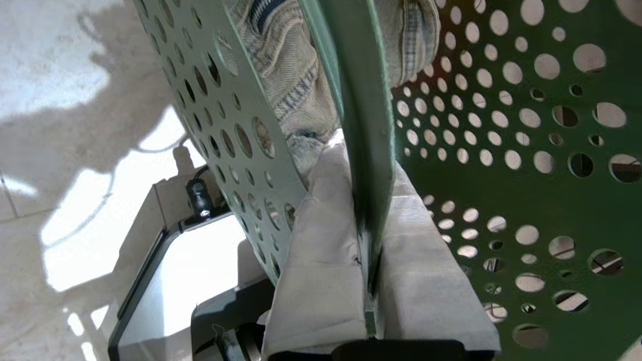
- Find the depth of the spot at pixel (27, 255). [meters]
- 0.638 m
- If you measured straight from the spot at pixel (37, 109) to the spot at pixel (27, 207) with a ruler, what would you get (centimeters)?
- 16.5 cm
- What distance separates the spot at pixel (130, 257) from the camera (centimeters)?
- 68.1 cm
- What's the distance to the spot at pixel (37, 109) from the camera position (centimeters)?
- 62.3 cm
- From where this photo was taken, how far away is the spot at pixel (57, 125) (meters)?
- 0.638 m
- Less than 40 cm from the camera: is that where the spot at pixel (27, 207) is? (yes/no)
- no
